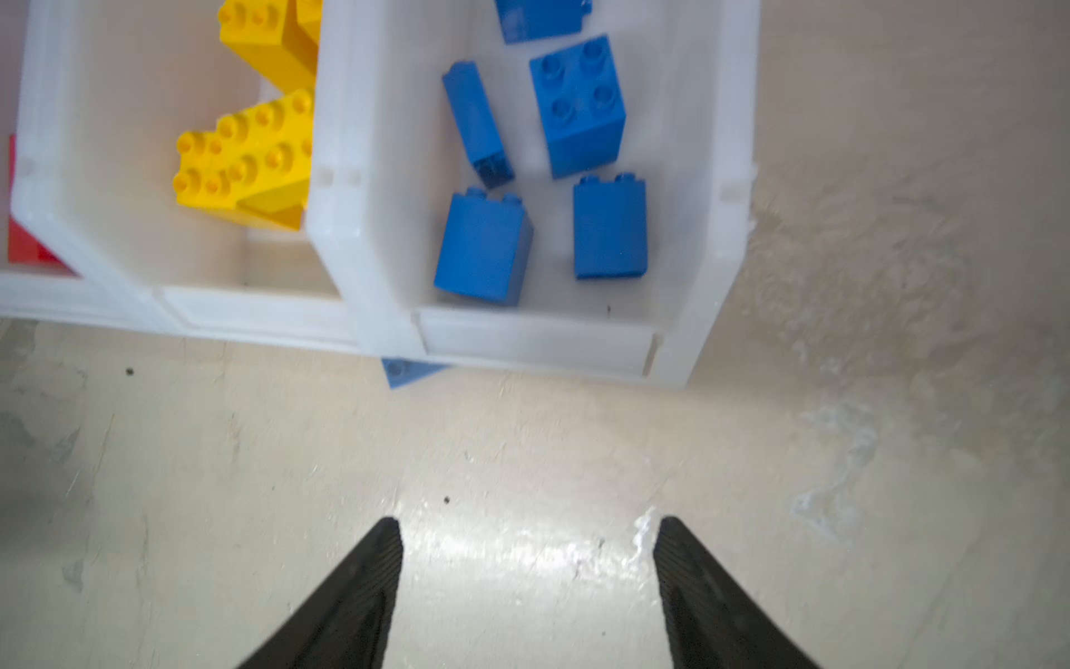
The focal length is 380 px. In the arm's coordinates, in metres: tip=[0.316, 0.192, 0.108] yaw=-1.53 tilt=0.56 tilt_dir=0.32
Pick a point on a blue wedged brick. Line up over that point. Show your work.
Blue wedged brick: at (403, 370)
Where the gripper would land: (556, 451)
Offset right in the picture ≈ -0.070 m
Offset up in the picture ≈ 0.038 m
Picture right, in the arm's axes = (cos(yaw), sin(yaw)) = (cos(-1.53), sin(-1.53)) = (0.041, -0.999)
Picture up, in the arm's axes = (-sin(yaw), cos(yaw)) = (0.999, 0.041)
Move = offset right × picture right + offset up × picture up = -0.070 × (0.041, -0.999) + 0.038 × (0.999, 0.041) = (0.035, 0.071) m
Target = tip + move = (0.316, 0.192) + (0.035, 0.071) = (0.351, 0.263) m
Distance to move = √(0.035² + 0.071²) = 0.079 m
Lined up already (within 0.02 m)? 0.079 ≥ 0.02, so no
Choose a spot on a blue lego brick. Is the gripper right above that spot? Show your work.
Blue lego brick: at (574, 75)
Where the gripper would land: (556, 451)
Offset right in the picture ≈ 0.011 m
Offset up in the picture ≈ 0.147 m
Picture right, in the arm's axes = (cos(yaw), sin(yaw)) = (cos(-1.53), sin(-1.53)) = (0.041, -0.999)
Picture up, in the arm's axes = (-sin(yaw), cos(yaw)) = (0.999, 0.041)
Move = offset right × picture right + offset up × picture up = 0.011 × (0.041, -0.999) + 0.147 × (0.999, 0.041) = (0.147, -0.005) m
Target = tip + move = (0.316, 0.192) + (0.147, -0.005) = (0.463, 0.187) m
Distance to move = √(0.147² + (-0.005)²) = 0.147 m
Lined up (within 0.02 m)? 0.147 ≥ 0.02, so no
